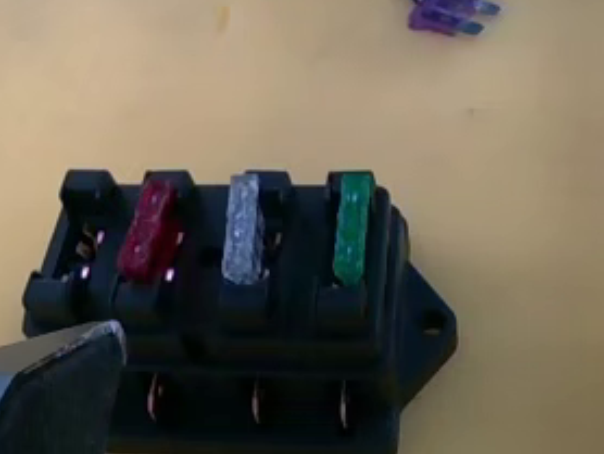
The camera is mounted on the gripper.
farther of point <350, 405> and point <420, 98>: point <420, 98>
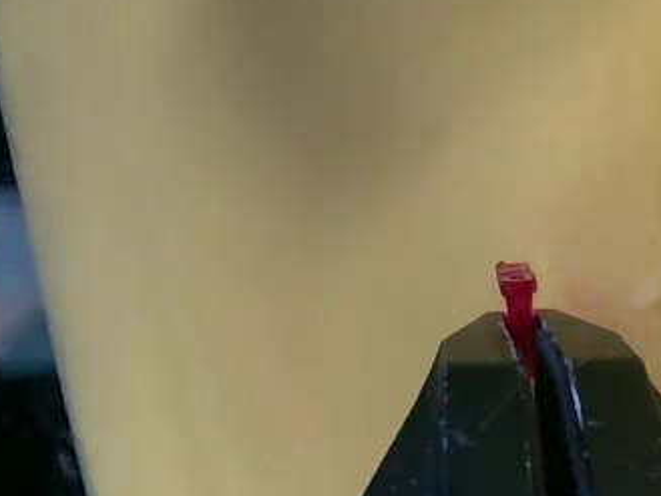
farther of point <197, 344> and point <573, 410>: point <197, 344>
